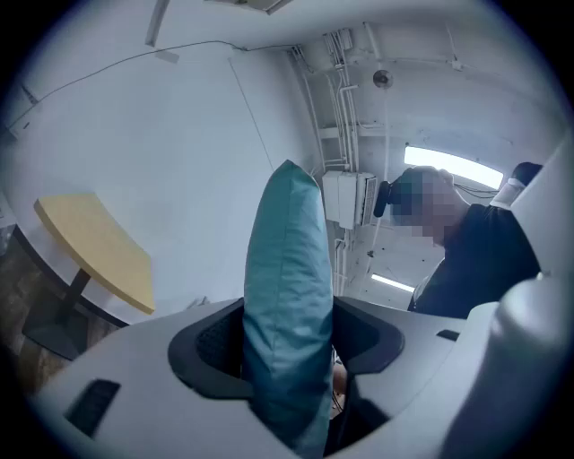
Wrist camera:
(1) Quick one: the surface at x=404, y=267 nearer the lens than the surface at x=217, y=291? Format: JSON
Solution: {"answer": false}
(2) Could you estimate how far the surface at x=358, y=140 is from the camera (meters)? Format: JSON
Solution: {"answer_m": 1.65}
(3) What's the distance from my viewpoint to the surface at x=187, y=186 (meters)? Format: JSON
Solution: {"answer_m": 0.85}
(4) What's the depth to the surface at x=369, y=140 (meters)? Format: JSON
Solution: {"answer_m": 1.57}
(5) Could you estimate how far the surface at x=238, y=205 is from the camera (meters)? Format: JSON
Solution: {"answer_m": 1.23}
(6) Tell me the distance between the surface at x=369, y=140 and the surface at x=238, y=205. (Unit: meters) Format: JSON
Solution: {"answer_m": 1.99}
